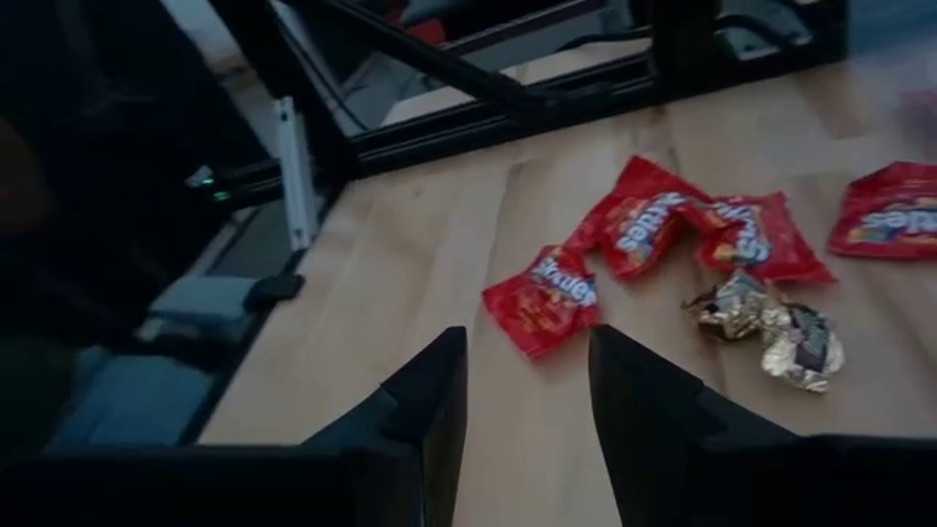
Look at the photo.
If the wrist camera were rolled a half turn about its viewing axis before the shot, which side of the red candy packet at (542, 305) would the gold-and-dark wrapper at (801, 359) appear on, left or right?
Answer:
left
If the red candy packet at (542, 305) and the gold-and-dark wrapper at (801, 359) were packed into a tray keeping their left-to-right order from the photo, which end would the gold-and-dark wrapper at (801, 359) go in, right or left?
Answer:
right
